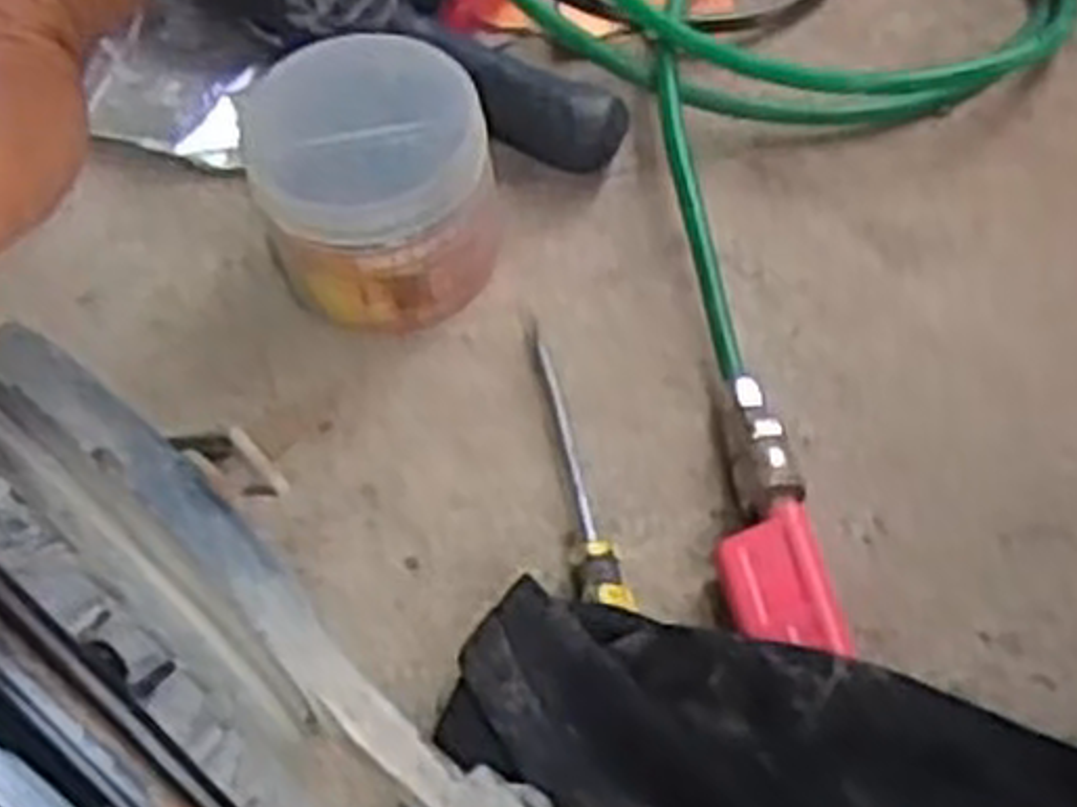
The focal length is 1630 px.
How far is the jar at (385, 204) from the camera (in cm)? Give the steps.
Edges: (368, 33), (368, 335)
True span ≈ 10.8 cm
Span in the image = 335 - 33 = 302 px
Depth = focal length * true span / span in the image = 1630 * 10.8 / 302 = 58.3 cm
